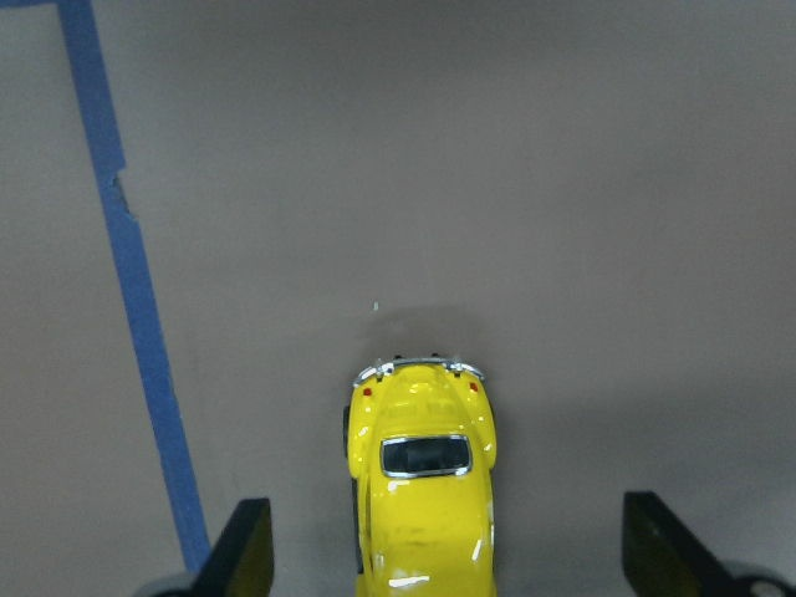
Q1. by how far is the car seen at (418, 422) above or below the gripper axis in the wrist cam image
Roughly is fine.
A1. Up by 0.02 meters.

